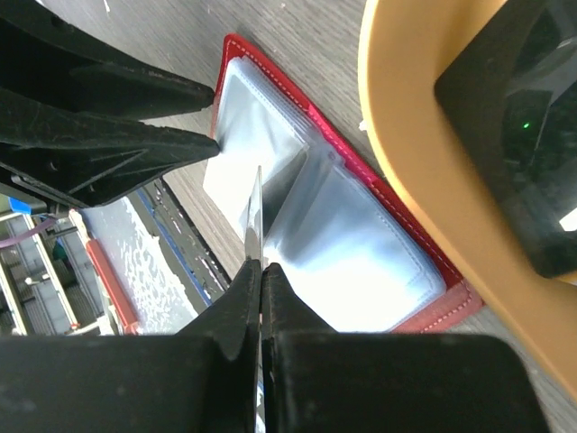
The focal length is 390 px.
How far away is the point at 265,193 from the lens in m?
0.19

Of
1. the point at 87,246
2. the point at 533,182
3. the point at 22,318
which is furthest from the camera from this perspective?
the point at 22,318

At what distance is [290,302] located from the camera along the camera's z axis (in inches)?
3.87

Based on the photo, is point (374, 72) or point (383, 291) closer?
point (374, 72)

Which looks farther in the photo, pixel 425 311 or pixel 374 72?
pixel 425 311

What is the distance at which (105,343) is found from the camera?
0.03 meters

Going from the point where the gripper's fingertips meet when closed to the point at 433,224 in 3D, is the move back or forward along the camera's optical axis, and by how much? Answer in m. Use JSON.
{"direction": "back", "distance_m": 0.061}

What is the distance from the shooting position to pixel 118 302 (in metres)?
0.73

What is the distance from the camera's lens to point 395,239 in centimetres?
14.5

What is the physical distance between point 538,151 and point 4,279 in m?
4.61

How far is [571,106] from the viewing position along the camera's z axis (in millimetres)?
75

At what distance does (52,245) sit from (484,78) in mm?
4806

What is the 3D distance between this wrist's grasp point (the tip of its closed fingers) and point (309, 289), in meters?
0.06

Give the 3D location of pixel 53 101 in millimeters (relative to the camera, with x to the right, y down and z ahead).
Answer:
(-119, -58, 190)

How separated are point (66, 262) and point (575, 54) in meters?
4.66

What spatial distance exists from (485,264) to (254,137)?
0.412 ft

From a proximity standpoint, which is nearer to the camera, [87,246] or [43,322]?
[87,246]

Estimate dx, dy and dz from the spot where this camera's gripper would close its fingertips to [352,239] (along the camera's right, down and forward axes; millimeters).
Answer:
(37, -10, 15)

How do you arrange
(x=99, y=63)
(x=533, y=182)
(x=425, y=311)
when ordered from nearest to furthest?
(x=533, y=182) < (x=425, y=311) < (x=99, y=63)

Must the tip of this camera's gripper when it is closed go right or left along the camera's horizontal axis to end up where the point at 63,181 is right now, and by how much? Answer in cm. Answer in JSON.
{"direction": "left", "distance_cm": 9.8}

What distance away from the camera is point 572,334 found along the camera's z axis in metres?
0.08

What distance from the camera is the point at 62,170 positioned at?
7.14 inches

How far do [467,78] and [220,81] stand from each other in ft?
0.49

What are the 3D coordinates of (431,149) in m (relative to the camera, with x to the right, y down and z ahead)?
(0.035, -0.016, 0.097)

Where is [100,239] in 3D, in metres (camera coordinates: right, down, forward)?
(-0.373, 0.045, 0.752)

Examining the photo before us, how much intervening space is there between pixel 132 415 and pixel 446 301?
129 mm

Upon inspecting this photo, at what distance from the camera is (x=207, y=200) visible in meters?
0.29
